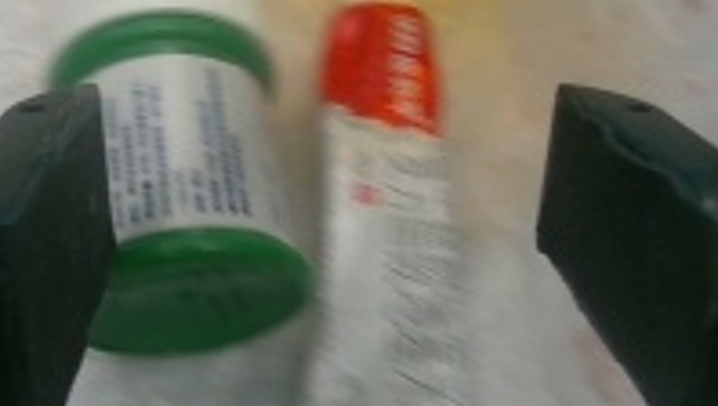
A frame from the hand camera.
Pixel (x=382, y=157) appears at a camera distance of 14.4 cm.
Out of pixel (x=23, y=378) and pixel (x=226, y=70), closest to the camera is pixel (x=23, y=378).
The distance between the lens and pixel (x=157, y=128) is 11.2 cm.
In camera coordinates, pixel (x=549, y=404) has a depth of 14.0 cm.
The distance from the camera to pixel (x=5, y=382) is 7.3 cm.
